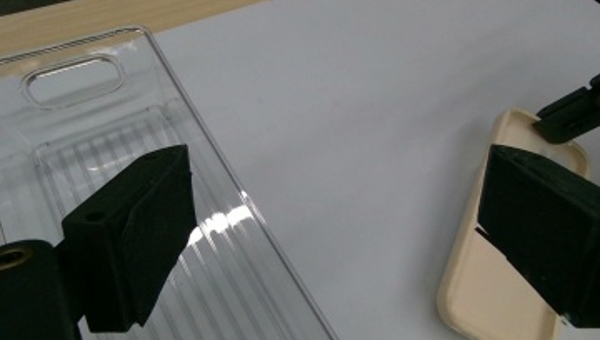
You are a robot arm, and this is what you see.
(1) Is pixel <129, 247> farther from the camera than the case seen at <497, 299>, or is it the other way around?
Solution: The case seen at <497, 299>
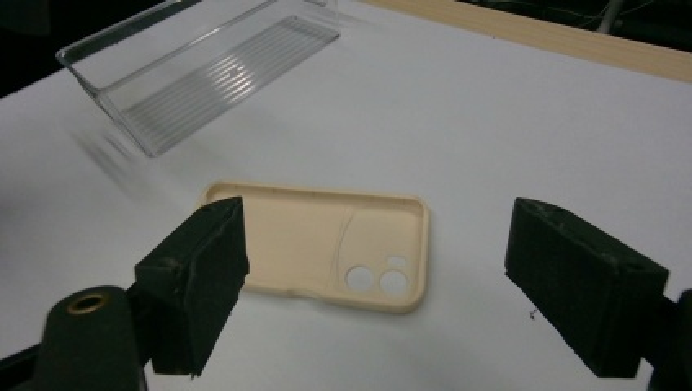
(2) Is the case seen at <310, 245> farther from the camera than pixel <382, 41>, or is it the other way around?
Solution: Pixel <382, 41>
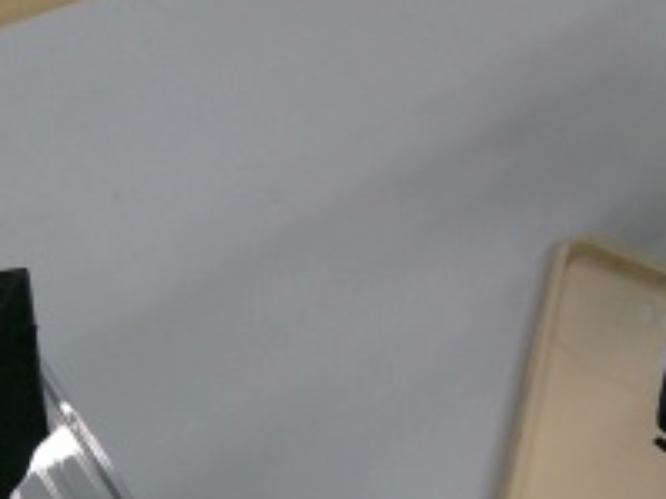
(3) Is pixel <423, 216> farther from the camera than pixel <75, 262>, or is it the other way around?
Solution: Pixel <423, 216>
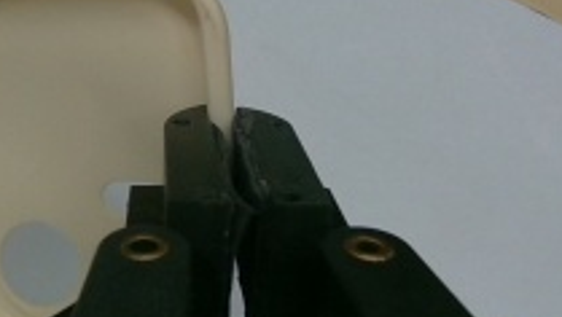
(4) Is pixel <17, 4> farther from the camera than pixel <523, 216>, or is it the other way around?
Solution: Pixel <523, 216>
